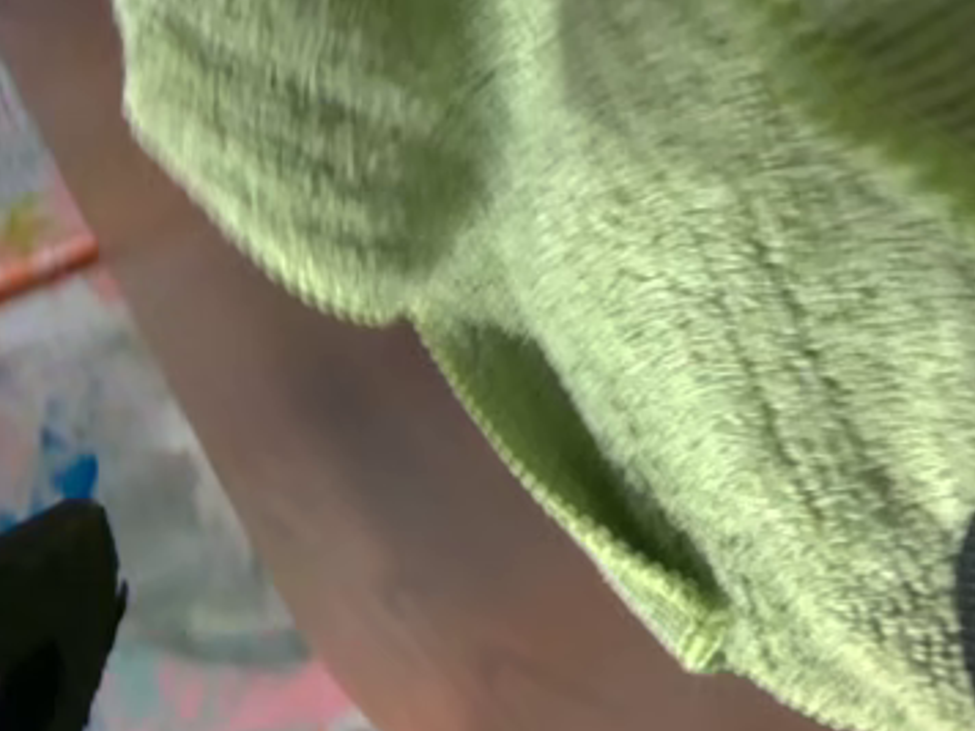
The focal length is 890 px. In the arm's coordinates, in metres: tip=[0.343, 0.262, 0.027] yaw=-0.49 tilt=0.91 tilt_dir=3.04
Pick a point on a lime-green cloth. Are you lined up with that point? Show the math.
Lime-green cloth: pixel (820, 91)
Spot straight below the gripper: (755, 389)
Error right in the picture ≈ -0.002 m
Error up in the picture ≈ 0.042 m
Picture right, in the arm's axes = (cos(yaw), sin(yaw)) = (cos(-0.49), sin(-0.49)) = (0.882, -0.471)
Picture up, in the arm's axes = (-sin(yaw), cos(yaw)) = (0.471, 0.882)
Move = error right × picture right + error up × picture up = -0.002 × (0.882, -0.471) + 0.042 × (0.471, 0.882) = (0.018, 0.038) m
Target = tip + move = (0.343, 0.262) + (0.018, 0.038) = (0.361, 0.300) m
Distance to move = √(0.018² + 0.038²) = 0.042 m
Lined up (within 0.02 m)? 0.042 ≥ 0.02, so no
